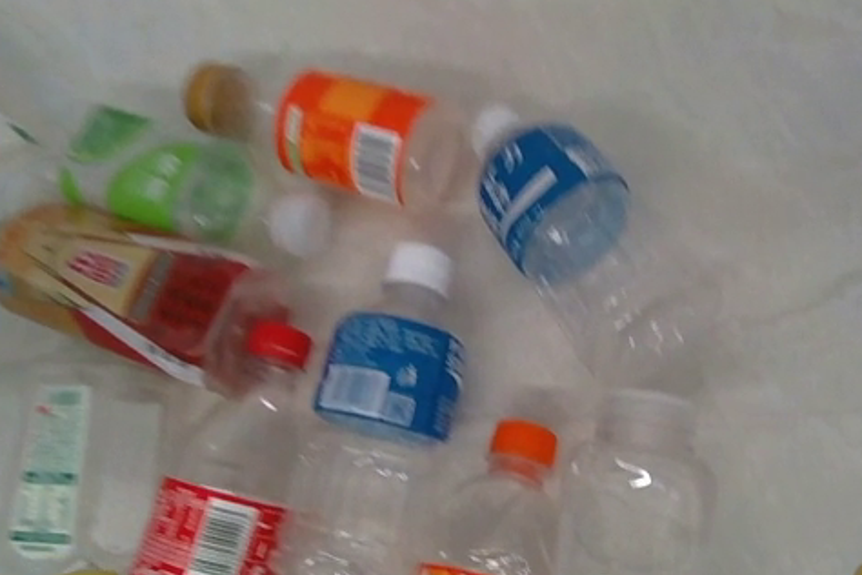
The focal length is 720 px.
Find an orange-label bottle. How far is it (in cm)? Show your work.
Location: (342, 128)
Endpoints: (331, 184), (360, 82)
Span in the image = sqrt((360 - 331)^2 + (184 - 82)^2) = 106 px
Physical span: about 5.2 cm
Depth = focal length * physical span / span in the image = 720 * 5.2 / 106 = 35.3 cm
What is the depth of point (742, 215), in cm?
36.6
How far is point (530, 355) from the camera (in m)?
0.36
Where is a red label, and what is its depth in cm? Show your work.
Location: (210, 541)
Endpoints: (146, 530), (269, 563)
Span in the image = sqrt((269 - 146)^2 + (563 - 530)^2) = 127 px
Physical span: about 5.4 cm
Depth = focal length * physical span / span in the image = 720 * 5.4 / 127 = 30.6 cm
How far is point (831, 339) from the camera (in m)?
0.34
